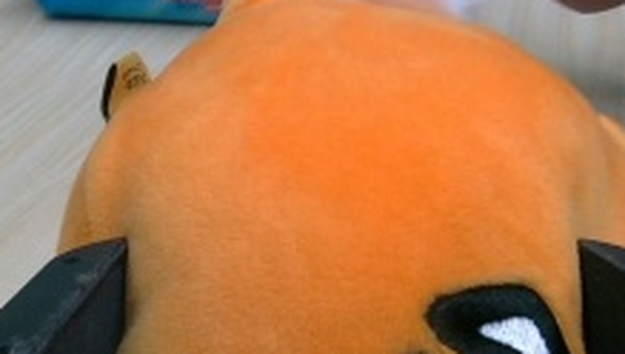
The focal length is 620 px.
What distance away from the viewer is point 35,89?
0.283 meters

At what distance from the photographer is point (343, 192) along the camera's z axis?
8.1 centimetres

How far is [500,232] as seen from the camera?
0.081 meters

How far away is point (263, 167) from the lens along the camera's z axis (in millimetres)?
84

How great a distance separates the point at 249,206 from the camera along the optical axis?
81 mm

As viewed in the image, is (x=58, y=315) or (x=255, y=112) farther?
(x=255, y=112)

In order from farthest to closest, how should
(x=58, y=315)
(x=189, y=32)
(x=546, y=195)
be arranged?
(x=189, y=32) > (x=546, y=195) > (x=58, y=315)

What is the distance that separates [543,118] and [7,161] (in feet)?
0.700

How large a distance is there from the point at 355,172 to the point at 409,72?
20 mm

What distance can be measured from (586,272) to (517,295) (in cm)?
1.4

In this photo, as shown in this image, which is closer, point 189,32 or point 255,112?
point 255,112

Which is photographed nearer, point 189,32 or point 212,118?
point 212,118

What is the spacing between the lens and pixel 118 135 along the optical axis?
100 mm

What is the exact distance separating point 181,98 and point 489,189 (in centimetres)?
4.9

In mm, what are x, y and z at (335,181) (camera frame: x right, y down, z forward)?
(3, 1, 82)

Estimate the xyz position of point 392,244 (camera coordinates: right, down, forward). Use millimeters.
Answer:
(10, 8, 78)

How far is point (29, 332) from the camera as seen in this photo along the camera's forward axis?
0.062 metres

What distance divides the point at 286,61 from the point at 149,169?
2.7 cm

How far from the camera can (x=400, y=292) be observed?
75mm

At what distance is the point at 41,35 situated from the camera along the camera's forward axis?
0.325 meters

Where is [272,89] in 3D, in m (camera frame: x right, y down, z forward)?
(-0.006, -0.013, 0.093)

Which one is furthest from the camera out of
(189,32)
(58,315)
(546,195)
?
(189,32)
